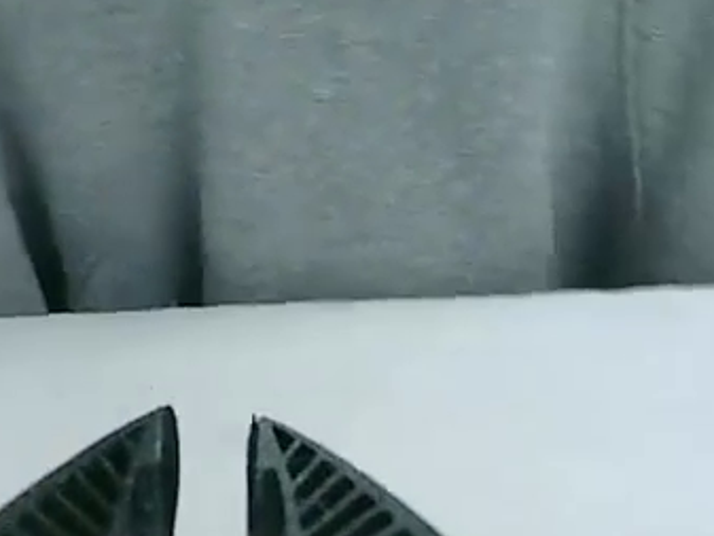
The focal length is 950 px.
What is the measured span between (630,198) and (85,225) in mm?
288

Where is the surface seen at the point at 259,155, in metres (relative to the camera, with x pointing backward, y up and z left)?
(-0.464, 0.055, 0.048)

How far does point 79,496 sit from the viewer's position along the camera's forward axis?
11.0 cm

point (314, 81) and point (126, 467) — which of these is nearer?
point (126, 467)

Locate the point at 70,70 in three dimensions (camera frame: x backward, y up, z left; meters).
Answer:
(-0.483, 0.101, 0.147)

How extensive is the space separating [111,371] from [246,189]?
11.6 centimetres

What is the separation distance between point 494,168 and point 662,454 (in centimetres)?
16.2

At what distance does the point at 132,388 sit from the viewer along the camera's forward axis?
40.3 cm

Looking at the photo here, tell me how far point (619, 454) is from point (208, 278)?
0.248 meters

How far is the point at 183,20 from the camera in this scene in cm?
44.8

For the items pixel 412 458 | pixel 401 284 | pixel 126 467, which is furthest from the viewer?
pixel 401 284

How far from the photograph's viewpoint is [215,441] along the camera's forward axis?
36.1 centimetres

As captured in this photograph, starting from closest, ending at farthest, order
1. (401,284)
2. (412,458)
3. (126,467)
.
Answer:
(126,467), (412,458), (401,284)

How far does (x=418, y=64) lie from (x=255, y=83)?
3.05 inches

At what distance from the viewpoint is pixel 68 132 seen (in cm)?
50.2

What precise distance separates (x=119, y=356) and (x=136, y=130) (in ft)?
0.418

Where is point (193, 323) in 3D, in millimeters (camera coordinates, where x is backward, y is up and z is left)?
(-449, -26, 78)

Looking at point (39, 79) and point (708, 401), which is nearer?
point (708, 401)

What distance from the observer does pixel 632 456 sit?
0.326 meters

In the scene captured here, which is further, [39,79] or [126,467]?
[39,79]

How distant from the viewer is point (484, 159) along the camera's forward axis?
1.446ft

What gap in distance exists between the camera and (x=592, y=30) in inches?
16.44

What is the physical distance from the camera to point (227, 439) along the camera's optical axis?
361mm
